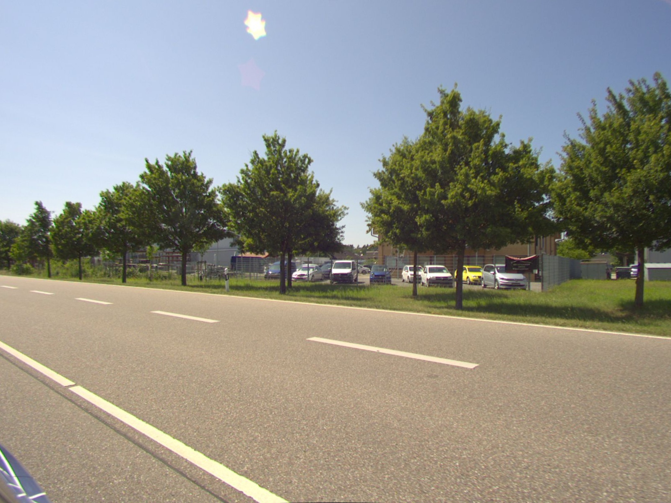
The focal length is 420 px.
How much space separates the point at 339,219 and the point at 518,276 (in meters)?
12.1

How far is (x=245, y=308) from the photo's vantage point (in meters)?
11.8

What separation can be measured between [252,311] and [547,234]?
32.9 feet

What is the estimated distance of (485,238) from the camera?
1439cm

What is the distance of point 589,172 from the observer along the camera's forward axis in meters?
15.6

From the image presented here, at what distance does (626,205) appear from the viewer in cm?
1416

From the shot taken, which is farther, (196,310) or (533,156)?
(533,156)

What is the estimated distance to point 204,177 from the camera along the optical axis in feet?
98.7

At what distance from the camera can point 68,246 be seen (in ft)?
132

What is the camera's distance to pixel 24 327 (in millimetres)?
9169

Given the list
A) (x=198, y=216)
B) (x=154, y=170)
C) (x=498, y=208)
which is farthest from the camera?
(x=154, y=170)

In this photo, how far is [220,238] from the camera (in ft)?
96.7

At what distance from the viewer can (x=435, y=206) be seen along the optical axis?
44.0 feet

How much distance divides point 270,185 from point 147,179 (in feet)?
30.4

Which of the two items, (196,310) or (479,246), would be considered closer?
(196,310)

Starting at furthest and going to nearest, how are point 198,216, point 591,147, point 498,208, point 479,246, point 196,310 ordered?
1. point 198,216
2. point 591,147
3. point 479,246
4. point 498,208
5. point 196,310

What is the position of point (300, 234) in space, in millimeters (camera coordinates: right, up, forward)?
(-1791, 815, 21367)

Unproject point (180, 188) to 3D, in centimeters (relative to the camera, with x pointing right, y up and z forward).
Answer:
(-962, 380, 2592)

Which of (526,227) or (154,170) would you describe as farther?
(154,170)

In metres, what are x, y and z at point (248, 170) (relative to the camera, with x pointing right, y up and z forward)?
(-4.34, 3.88, 20.73)

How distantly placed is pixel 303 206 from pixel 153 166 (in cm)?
1167

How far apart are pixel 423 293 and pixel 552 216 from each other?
9.95 meters

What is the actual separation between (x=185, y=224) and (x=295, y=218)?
26.3ft
